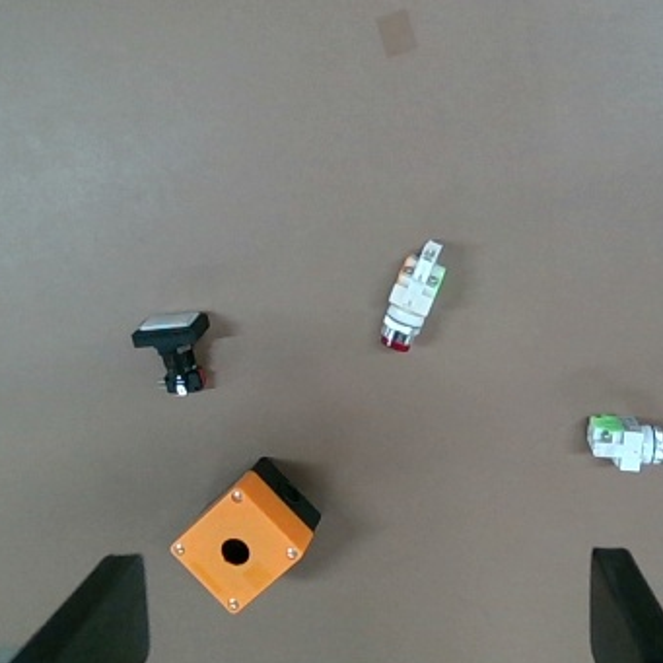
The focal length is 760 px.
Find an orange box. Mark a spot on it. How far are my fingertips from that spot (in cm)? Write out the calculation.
Where the fingertips would meet: pixel (373, 569), depth ≈ 16.4 cm
Orange box: pixel (251, 537), depth ≈ 55.6 cm
Forward = object depth - fingertip depth = 55.6 - 16.4 = 39.2 cm
Right of the fingertips ≈ -11.4 cm
Down from the fingertips ≈ 12.5 cm
Straight-line distance = sqrt(forward^2 + right^2 + down^2) = sqrt(39.2^2 + (-11.4)^2 + 12.5^2) = 42.7 cm
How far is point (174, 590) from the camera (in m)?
0.642
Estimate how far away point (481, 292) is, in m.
0.572
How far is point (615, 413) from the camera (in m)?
0.576
